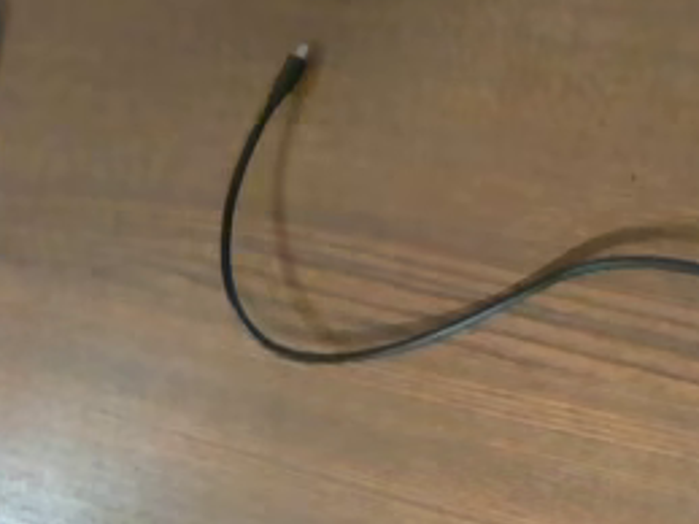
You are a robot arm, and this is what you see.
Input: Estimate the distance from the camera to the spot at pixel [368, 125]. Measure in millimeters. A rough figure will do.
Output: 402 millimetres.
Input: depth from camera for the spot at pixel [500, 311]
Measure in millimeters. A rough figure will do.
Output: 364 millimetres.
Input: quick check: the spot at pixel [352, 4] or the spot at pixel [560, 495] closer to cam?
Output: The spot at pixel [560, 495].
